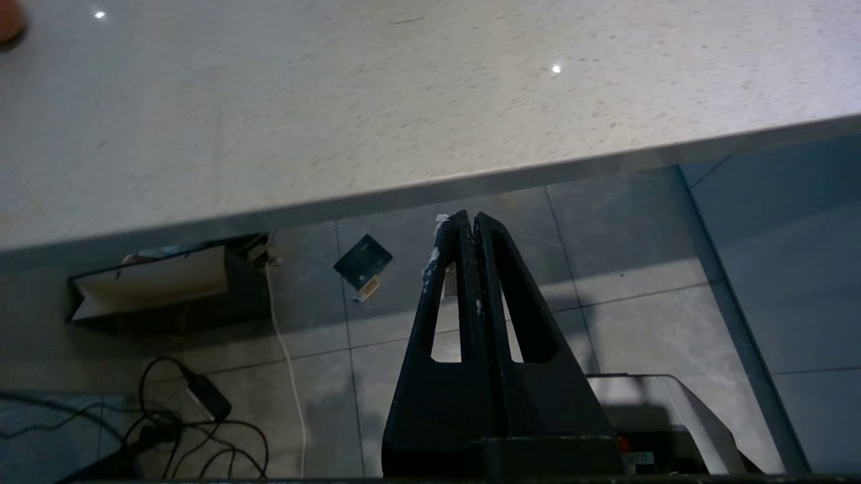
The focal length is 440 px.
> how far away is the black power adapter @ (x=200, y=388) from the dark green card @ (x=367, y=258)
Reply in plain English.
Just about 51 centimeters.
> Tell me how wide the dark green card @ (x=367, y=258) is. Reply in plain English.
I'd estimate 13 centimeters.
